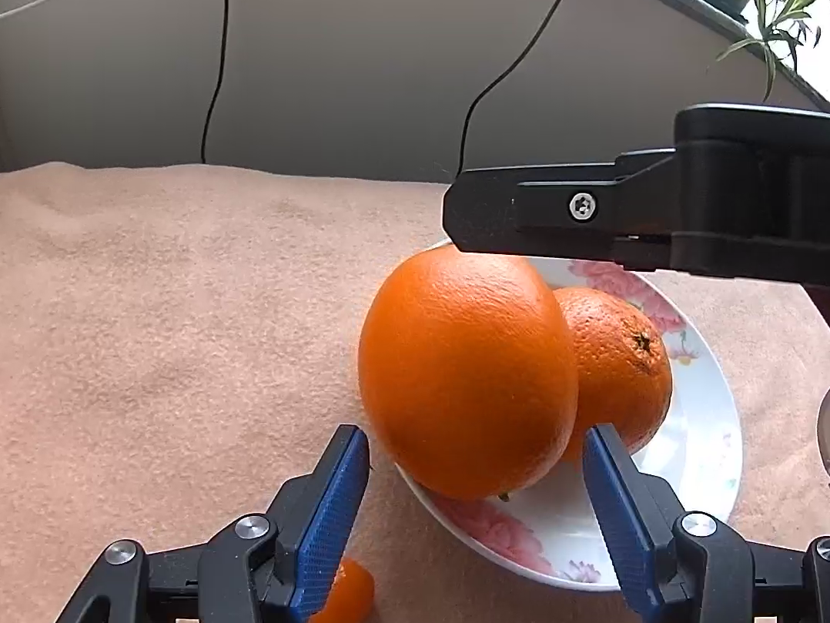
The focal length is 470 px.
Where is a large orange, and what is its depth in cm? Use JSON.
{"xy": [468, 375], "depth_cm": 11.7}
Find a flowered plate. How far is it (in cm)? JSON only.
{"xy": [540, 534], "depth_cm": 15.6}
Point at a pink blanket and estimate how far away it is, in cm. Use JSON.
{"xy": [138, 346], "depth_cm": 16.1}
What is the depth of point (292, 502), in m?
0.084
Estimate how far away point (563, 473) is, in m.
0.190
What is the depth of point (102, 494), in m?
0.121
